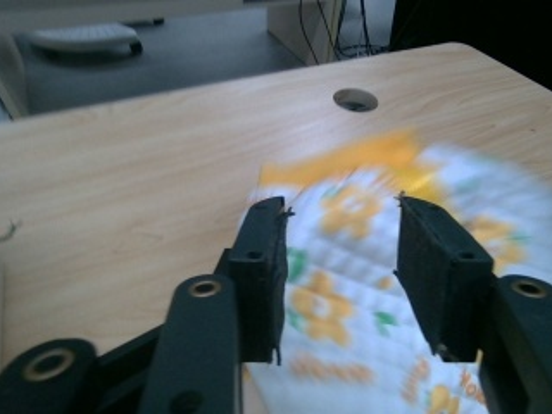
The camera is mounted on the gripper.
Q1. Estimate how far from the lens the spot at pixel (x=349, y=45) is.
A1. 71.4 inches

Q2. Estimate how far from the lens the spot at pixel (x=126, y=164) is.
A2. 12.4 inches

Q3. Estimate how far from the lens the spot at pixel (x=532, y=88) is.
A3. 17.2 inches

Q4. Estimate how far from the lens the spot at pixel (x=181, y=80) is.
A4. 58.7 inches

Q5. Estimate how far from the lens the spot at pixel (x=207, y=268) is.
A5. 9.7 inches

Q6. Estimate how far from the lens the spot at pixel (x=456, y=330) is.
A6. 2.8 inches

